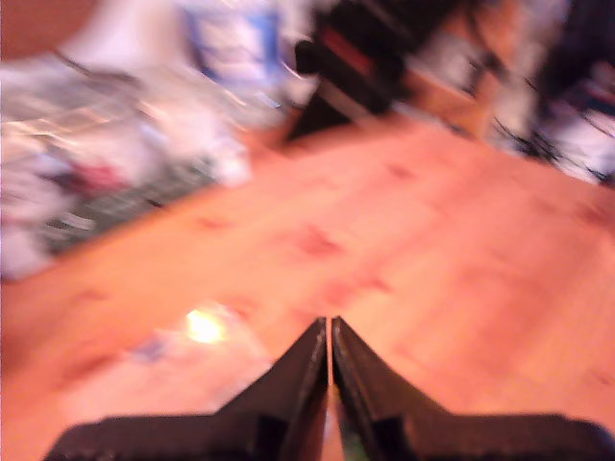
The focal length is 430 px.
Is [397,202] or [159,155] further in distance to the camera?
[397,202]

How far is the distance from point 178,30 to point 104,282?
337 millimetres

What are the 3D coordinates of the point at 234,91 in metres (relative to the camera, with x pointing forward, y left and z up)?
(0.656, 0.119, 0.217)

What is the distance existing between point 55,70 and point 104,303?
0.841 ft

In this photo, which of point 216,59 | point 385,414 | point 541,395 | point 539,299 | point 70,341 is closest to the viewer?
point 385,414

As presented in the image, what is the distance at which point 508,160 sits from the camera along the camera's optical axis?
0.636 metres

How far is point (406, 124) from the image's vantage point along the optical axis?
749 millimetres

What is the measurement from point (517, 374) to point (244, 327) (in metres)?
0.234

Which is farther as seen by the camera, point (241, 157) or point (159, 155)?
point (241, 157)

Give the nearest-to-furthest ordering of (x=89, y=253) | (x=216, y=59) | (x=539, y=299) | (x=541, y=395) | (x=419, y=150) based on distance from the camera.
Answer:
(x=541, y=395) → (x=539, y=299) → (x=89, y=253) → (x=216, y=59) → (x=419, y=150)

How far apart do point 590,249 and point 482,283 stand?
0.464 ft

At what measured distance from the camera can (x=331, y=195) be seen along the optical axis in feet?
1.883

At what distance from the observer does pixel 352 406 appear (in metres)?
0.093

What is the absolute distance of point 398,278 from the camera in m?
0.447

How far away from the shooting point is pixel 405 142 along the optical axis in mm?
693

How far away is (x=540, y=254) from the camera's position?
18.47 inches

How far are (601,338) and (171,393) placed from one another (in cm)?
36.6

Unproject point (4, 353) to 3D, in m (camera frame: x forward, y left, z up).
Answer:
(0.379, 0.270, -0.103)

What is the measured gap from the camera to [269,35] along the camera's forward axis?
0.633 meters

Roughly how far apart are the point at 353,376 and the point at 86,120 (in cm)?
44.6

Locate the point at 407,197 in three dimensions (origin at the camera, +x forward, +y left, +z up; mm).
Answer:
(566, -122, 50)

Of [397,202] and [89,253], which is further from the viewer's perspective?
[397,202]

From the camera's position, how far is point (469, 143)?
68.5 cm
